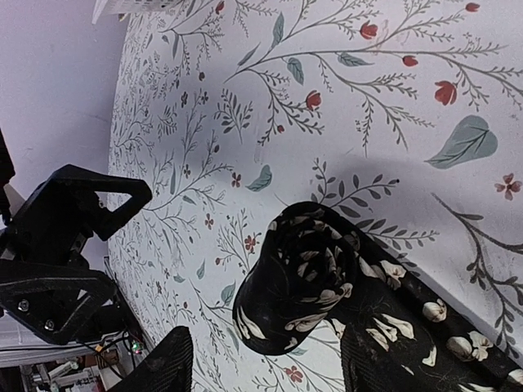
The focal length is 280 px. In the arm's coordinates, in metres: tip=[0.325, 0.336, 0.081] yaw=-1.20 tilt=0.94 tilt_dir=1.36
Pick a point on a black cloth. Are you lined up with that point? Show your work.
Black cloth: pixel (319, 271)
Where the gripper would land if it went straight down: (293, 324)
Gap right in the image ≈ -0.012 m (as if seen from straight overhead; perspective puts the point's pixel right of the landing spot)
Gap up in the image ≈ 0.014 m
Image right, in the arm's axes = (cos(yaw), sin(yaw)) = (cos(-1.20), sin(-1.20)) = (0.362, -0.932)
Image up, in the arm's axes = (-sin(yaw), cos(yaw)) = (0.932, 0.362)
Move = gap right × image right + gap up × image up = -0.012 × (0.362, -0.932) + 0.014 × (0.932, 0.362) = (0.009, 0.016) m
Target = tip + move = (0.325, 0.336) + (0.009, 0.016) = (0.334, 0.352) m
Distance to move = √(0.009² + 0.016²) = 0.018 m
Lined up (within 0.02 m)? 0.018 < 0.02, so yes
